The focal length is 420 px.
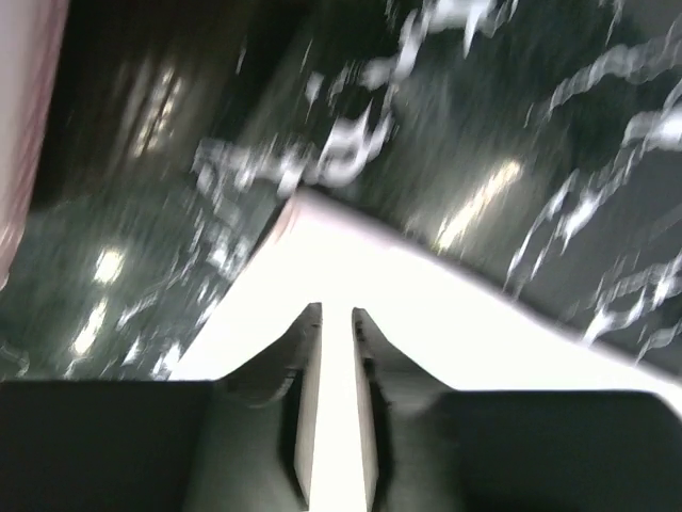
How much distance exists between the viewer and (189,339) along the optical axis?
7.65 inches

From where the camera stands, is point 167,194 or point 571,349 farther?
point 571,349

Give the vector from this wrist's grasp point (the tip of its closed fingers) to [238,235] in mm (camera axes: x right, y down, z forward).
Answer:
(-38, -29, 8)

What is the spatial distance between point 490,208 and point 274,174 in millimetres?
79

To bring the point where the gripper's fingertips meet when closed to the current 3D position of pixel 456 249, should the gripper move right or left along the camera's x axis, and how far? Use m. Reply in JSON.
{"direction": "right", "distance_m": 0.047}

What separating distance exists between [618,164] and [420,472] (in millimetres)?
152

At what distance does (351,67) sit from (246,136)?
0.128 ft

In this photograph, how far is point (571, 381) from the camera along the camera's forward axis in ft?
0.73

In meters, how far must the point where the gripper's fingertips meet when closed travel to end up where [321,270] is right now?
0.03

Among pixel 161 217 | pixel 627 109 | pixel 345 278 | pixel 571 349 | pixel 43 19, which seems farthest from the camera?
pixel 571 349

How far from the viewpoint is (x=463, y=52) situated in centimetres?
11.9

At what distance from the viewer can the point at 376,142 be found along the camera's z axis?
0.14 metres

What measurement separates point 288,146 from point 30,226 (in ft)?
0.34

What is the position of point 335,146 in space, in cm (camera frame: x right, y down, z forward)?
(-0.2, -3.7, 13.6)

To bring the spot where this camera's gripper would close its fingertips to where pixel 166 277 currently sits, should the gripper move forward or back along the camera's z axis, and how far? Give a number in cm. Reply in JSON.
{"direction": "forward", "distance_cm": 2.1}

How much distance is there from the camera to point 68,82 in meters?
0.12

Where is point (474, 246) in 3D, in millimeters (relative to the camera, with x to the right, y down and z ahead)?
(52, -5, 164)

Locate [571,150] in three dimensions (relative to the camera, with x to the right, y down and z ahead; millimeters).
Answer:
(77, -37, 139)

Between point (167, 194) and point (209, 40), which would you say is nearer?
point (209, 40)

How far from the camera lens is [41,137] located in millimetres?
131

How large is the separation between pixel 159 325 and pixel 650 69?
20.6cm

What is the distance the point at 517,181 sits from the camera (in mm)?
146

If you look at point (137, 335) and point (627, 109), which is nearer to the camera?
point (627, 109)

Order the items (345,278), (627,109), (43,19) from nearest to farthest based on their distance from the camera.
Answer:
(43,19)
(627,109)
(345,278)

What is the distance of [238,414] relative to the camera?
33 mm

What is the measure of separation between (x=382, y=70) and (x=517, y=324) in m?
0.13

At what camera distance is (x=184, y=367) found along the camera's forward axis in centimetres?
20.6
